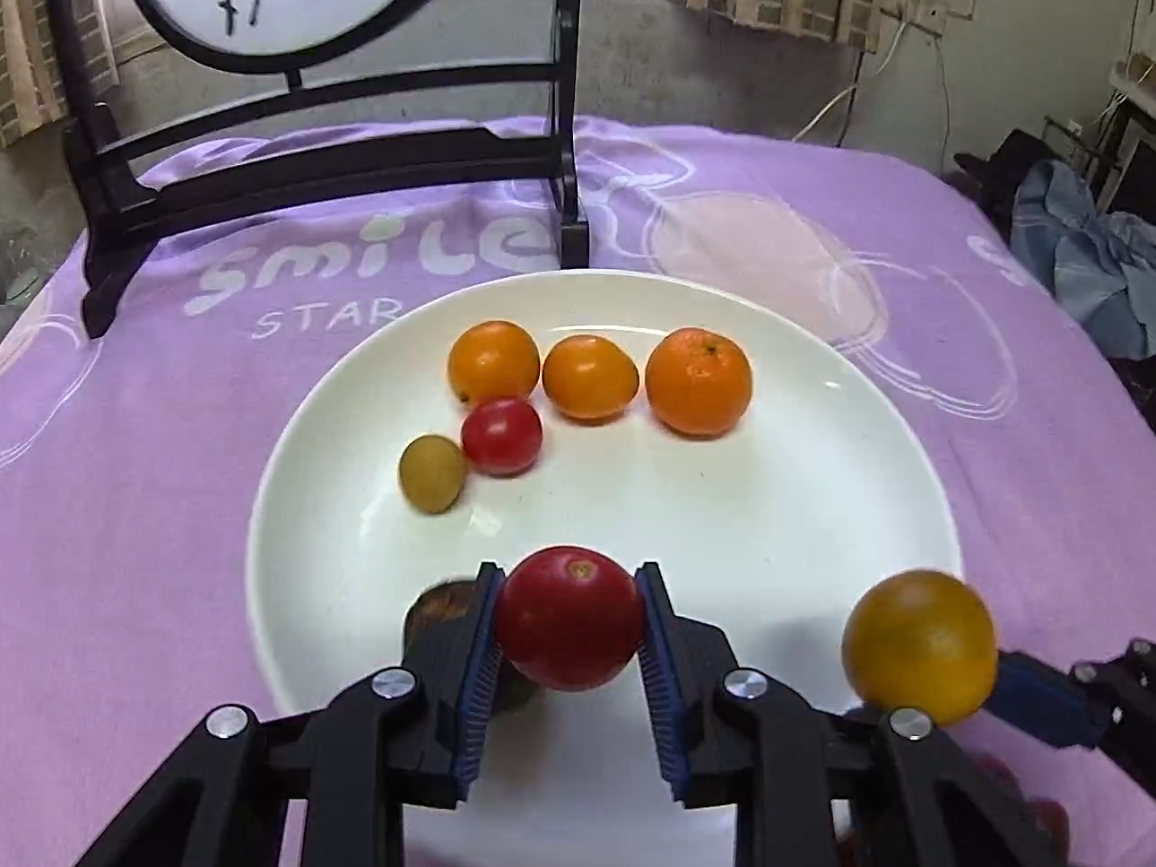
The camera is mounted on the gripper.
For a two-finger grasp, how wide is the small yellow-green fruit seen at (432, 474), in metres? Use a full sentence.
The breadth of the small yellow-green fruit seen at (432, 474) is about 0.026 metres.
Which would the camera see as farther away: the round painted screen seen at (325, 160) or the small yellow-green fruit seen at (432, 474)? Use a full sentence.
Of the round painted screen seen at (325, 160) and the small yellow-green fruit seen at (432, 474), the more remote from the camera is the round painted screen.
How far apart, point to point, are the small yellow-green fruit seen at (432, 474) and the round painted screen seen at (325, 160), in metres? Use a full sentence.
In the real scene, the small yellow-green fruit seen at (432, 474) and the round painted screen seen at (325, 160) are separated by 0.260 metres, point to point.
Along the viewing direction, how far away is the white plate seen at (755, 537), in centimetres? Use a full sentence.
The range from the camera to the white plate seen at (755, 537) is 20.2 centimetres.
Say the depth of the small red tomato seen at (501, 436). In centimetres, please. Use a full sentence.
Relative to the camera, the small red tomato seen at (501, 436) sits at a depth of 20.1 centimetres.
